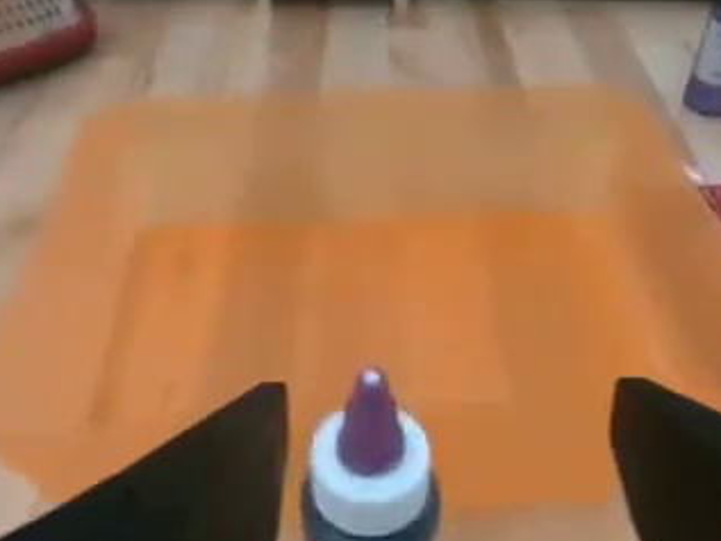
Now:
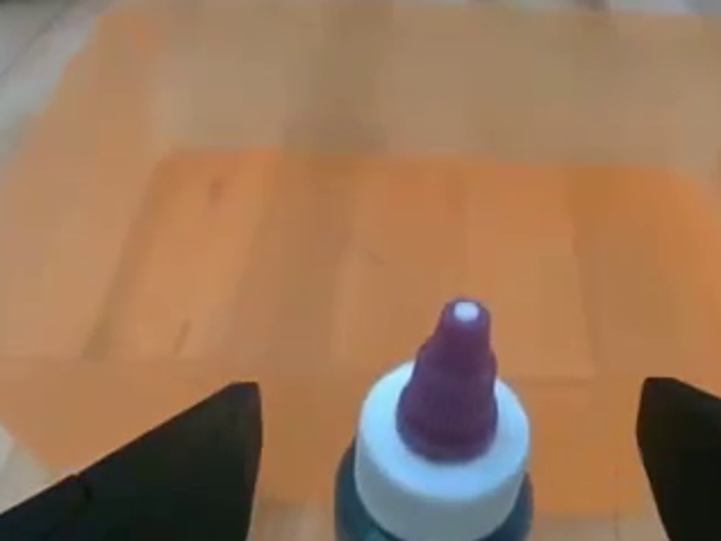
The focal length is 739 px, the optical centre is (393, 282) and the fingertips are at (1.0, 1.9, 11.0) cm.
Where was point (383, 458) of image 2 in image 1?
[329, 477]
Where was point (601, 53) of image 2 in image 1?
[501, 122]
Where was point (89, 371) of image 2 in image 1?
[96, 433]
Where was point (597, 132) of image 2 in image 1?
[505, 185]
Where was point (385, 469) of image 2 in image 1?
[331, 485]
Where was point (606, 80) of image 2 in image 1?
[508, 143]
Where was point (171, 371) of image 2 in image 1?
[165, 424]
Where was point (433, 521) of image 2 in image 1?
[367, 518]
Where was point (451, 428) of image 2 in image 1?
[372, 455]
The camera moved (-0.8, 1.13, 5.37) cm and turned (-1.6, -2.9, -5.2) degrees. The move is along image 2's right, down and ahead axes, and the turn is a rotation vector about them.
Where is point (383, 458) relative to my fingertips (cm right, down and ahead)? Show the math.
Same point in image 1: (329, 477)
Lens distortion: small
Without the rotation = (329, 477) rotated by (1.6, 2.9, 5.2) degrees = (351, 450)
Disparity in x = 351 - 383 = -32 px
Pixels from centre = 351 - 393 = -42 px
Depth = (focal length * move right - pixels from centre * move ahead) / disparity = (739 * (-0.8) - (-42) * 5.37) / (-32) = (-591.2 - (-225.54)) / (-32) = -365.66 / (-32) = 11.4 cm
Right of the camera = (x - centre x) * depth / focal length = (383 - 393) * 11.4 / 739 = -0.2 cm
Down from the camera = (y - centre y) * depth / focal length = (458 - 282) * 11.4 / 739 = 2.7 cm
Offset = (right, down, depth) - fingertips = (-0.2, 2.7, 11.4) - (1.0, 1.9, 11.0) = (-1.2, 0.8, 0.4) cm
Is that point where the fingertips would close? yes
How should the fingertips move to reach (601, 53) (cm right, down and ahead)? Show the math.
Same point in image 1: (501, 122)
Lens distortion: small
Without the rotation = (501, 122) rotated by (1.6, 2.9, 5.2) degrees = (556, 111)
Disparity in y = 111 - 53 = 58 px
Pixels from centre = 111 - 282 = -171 px
Depth = (focal length * move down - pixels from centre * move ahead) / disparity = (739 * 1.13 - (-171) * 5.37) / 58 = (835.07 - (-918.27)) / 58 = 1753.34 / 58 = 30.2 cm
Right of the camera = (x - centre x) * depth / focal length = (601 - 393) * 30.2 / 739 = 8.5 cm
Down from the camera = (y - centre y) * depth / focal length = (53 - 282) * 30.2 / 739 = -9.4 cm
Offset = (right, down, depth) - fingertips = (8.5, -9.4, 30.2) - (1.0, 1.9, 11.0) = (7.5, -11.3, 19.2) cm
Is that point where the fingertips would close? no
